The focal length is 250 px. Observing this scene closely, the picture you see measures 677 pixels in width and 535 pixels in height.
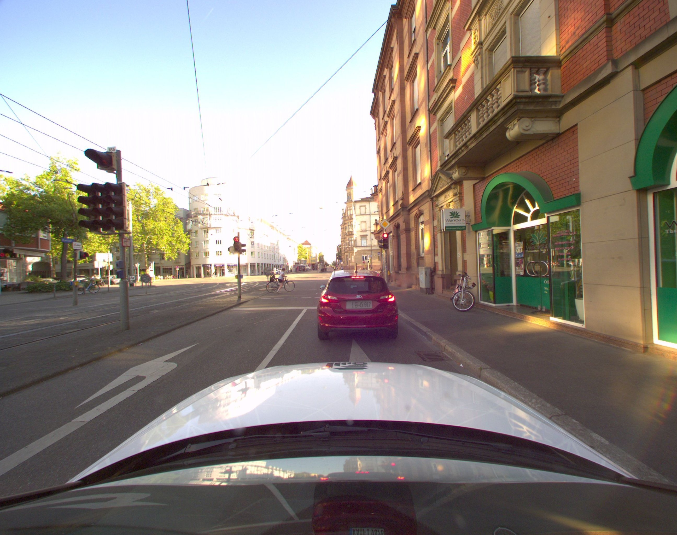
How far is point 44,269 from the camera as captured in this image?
7404 cm

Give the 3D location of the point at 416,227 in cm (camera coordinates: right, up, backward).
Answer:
(418, 214, -1436)

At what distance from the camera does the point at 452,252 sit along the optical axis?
1081 centimetres

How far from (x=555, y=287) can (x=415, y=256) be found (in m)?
9.11

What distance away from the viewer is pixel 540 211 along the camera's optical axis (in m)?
5.41

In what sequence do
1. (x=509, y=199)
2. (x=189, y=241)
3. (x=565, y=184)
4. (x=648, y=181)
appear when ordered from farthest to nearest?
1. (x=189, y=241)
2. (x=509, y=199)
3. (x=565, y=184)
4. (x=648, y=181)

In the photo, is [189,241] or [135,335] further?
[189,241]

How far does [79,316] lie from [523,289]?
13991mm

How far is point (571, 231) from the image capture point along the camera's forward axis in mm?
4972

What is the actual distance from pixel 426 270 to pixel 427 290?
0.97 m

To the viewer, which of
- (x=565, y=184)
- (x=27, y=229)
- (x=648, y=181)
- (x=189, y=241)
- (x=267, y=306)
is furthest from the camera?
(x=189, y=241)

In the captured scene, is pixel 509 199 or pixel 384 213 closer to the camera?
pixel 509 199

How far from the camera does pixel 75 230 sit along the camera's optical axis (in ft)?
76.6

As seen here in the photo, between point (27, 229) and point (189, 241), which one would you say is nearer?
point (27, 229)

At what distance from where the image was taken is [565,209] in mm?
4994

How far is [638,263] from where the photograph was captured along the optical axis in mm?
3821

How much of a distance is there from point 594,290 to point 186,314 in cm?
1024

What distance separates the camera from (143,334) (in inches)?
223

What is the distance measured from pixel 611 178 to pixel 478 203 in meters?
3.65

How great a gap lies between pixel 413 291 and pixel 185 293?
14.4 m

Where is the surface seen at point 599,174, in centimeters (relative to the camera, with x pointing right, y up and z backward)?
(433, 152, -428)

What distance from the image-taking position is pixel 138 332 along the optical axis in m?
5.82

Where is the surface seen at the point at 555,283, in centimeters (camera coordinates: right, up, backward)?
(455, -37, -544)
